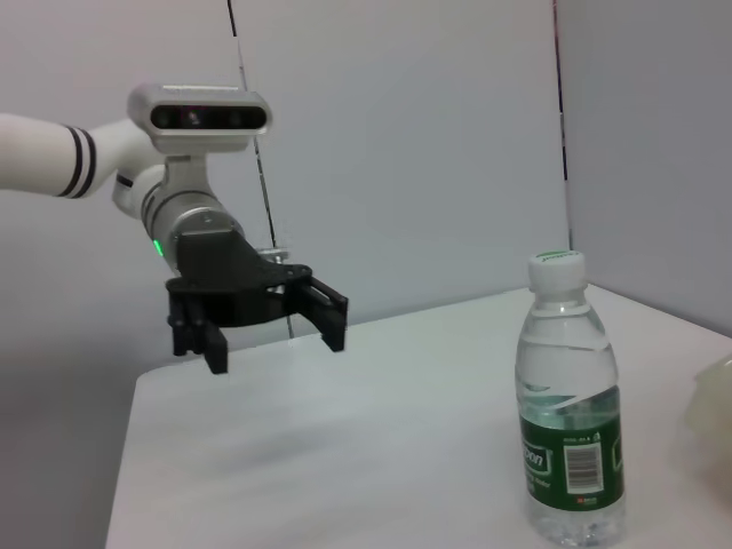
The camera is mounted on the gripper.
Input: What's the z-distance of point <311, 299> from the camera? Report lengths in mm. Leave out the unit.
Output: 457
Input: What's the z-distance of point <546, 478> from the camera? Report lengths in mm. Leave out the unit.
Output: 418
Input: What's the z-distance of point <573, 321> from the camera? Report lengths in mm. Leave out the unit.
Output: 399
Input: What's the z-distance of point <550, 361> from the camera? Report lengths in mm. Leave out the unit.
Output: 401
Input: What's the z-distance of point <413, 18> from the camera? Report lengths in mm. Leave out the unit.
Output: 850
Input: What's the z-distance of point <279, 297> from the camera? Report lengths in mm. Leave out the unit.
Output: 453
